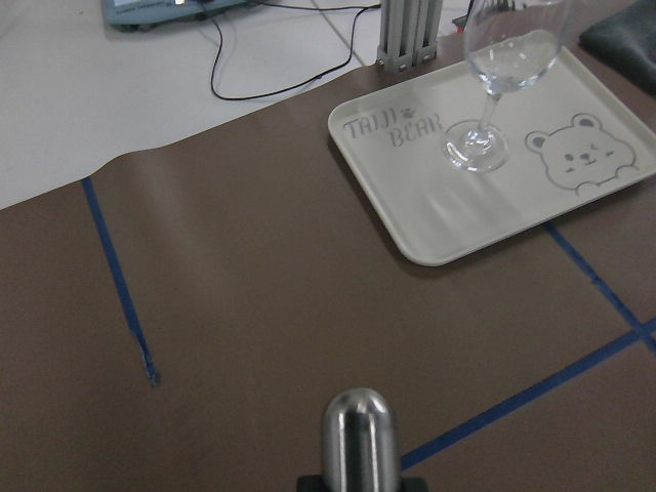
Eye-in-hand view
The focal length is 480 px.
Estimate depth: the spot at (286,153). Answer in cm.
Somewhere near 54.1 cm.
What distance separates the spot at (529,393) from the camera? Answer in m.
Looks like 0.408 m.
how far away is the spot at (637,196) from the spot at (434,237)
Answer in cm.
About 22.2 cm.
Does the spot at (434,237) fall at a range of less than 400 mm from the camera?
No
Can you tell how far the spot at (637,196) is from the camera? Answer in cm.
Looks like 49.8 cm.
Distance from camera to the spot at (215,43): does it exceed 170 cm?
No
